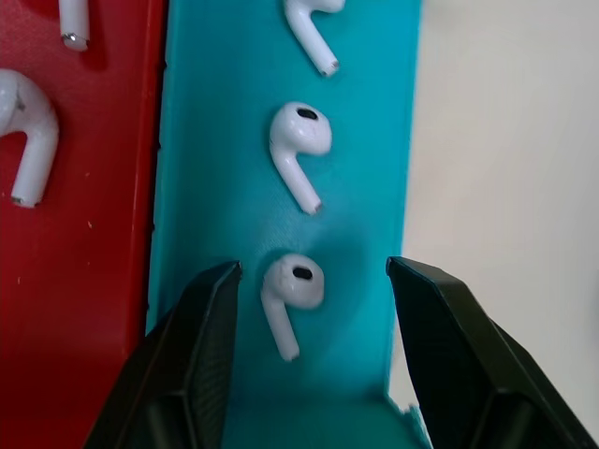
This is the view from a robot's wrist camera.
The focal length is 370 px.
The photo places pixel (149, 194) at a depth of 92 mm.
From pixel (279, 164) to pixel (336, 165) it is 20 mm.
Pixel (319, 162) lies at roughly 113 mm from the camera.
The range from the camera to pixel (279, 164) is 106 mm.
